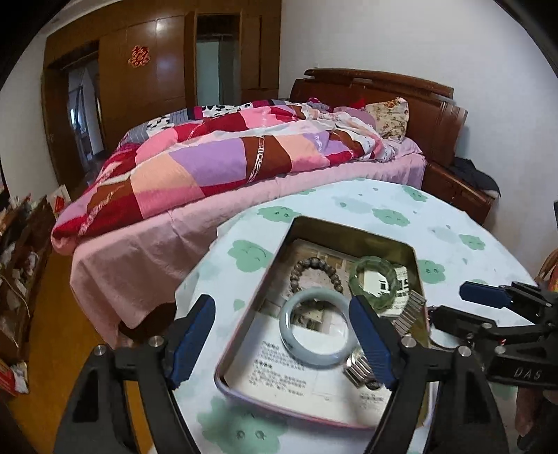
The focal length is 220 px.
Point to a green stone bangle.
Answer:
[375, 283]

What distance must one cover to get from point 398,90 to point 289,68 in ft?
6.43

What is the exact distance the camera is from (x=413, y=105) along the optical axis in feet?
3.73

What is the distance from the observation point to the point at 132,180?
0.57m

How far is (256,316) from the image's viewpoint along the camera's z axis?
188 millimetres

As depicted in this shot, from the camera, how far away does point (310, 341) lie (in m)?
0.17

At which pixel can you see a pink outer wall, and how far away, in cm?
(259, 403), 9.4 cm

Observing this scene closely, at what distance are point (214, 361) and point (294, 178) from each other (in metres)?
0.72

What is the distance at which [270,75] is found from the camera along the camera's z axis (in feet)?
8.44

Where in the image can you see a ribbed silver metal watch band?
[408,314]

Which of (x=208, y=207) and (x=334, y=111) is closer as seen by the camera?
(x=208, y=207)

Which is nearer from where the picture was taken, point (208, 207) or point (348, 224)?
point (348, 224)

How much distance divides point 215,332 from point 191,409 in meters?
0.08

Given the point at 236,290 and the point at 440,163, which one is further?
the point at 440,163

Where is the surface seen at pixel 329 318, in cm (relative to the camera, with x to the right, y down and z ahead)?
(4.6, 7.5, 19.4)

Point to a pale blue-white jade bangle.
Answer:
(315, 328)

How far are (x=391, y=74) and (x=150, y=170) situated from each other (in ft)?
6.19

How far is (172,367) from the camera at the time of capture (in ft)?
0.20

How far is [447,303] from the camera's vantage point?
0.20 metres

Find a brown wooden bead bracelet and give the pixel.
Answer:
(315, 264)

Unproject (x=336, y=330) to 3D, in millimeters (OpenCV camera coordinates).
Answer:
(52, 84, 184)

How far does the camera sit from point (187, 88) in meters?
2.12
